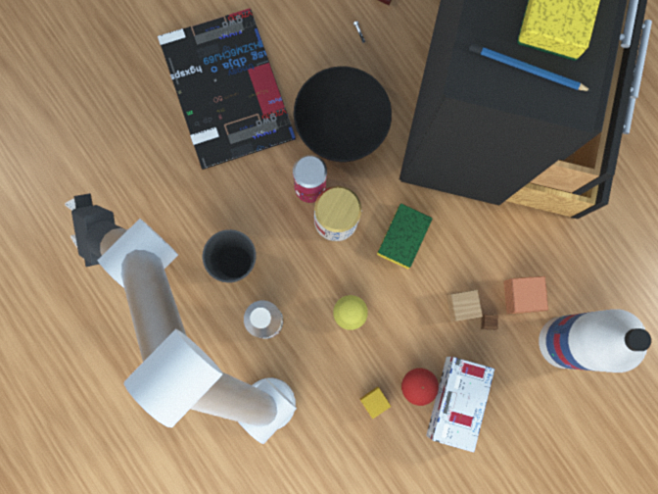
foreground pick, the box at [460, 403] vs the pencil at [527, 67]:
pencil
depth of the book at [226, 88] (m):
1.36
sensor-to-cup at [229, 256] distance (m):
1.33
point [4, 222] camera range (m):
1.33
measured depth of point [451, 340] (m):
1.32
the pencil at [527, 67] to the book at [226, 88] dist (m):
0.62
estimated depth of point [436, 436] (m):
1.23
